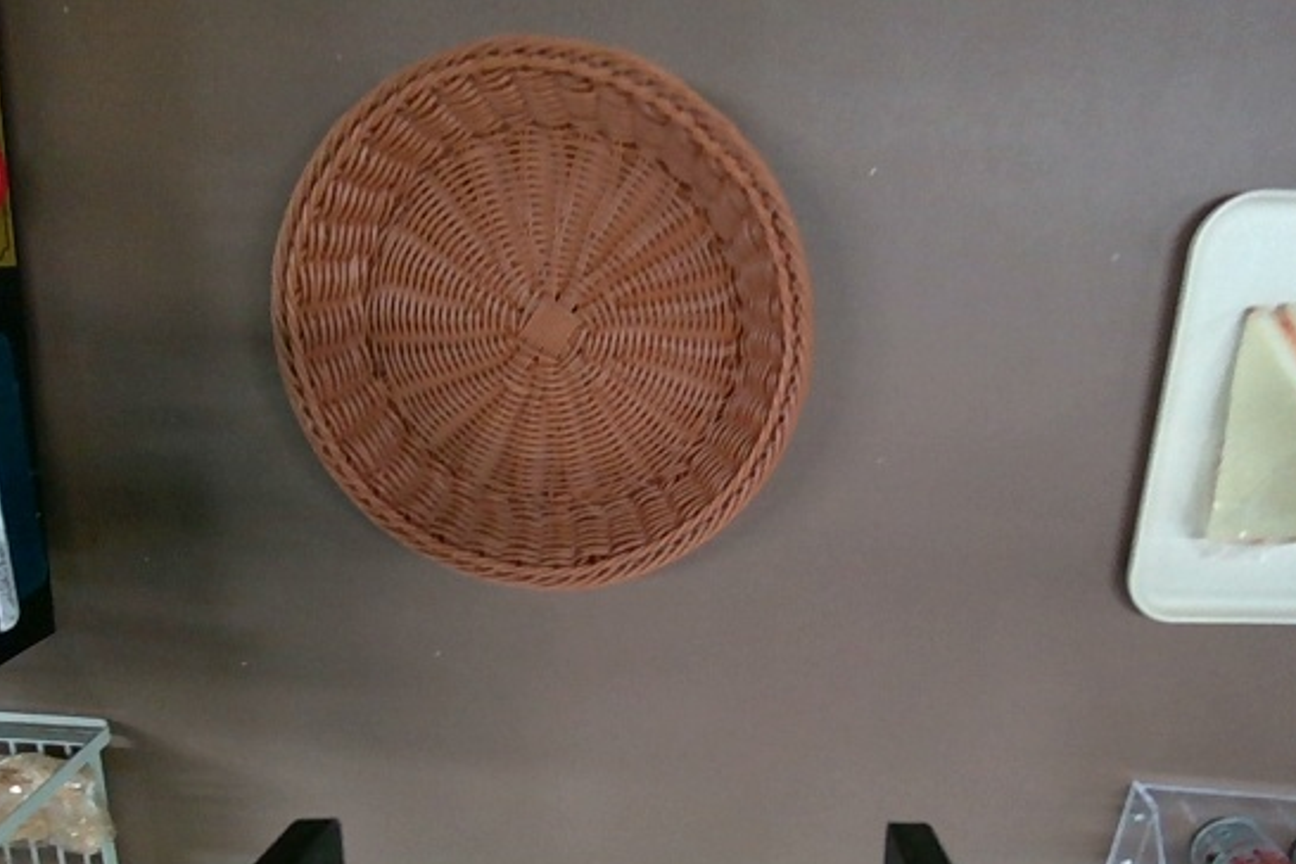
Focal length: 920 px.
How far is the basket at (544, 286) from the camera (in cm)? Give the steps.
Physical span ~ 28.8 cm
Opposite edges: (542, 39), (542, 585)
Span in pixels = 585 - 39 = 546 px
Depth = focal length * physical span / span in pixels = 920 * 28.8 / 546 = 48.5 cm
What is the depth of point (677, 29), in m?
0.492
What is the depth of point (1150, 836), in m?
0.668
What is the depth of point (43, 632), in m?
0.581
